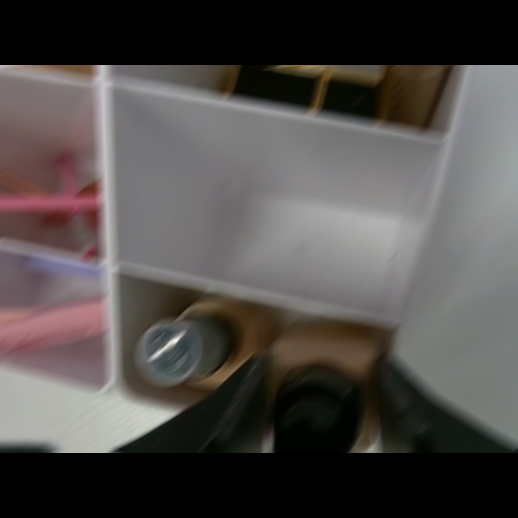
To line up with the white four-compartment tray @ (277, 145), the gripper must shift left.
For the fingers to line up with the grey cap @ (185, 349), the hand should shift 4.0 cm to the left.
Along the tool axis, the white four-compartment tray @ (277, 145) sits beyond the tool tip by 5.7 cm.
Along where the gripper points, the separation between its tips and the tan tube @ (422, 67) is 5.9 cm.
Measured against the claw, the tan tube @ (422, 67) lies right.
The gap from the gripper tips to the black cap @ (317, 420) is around 3.5 cm.
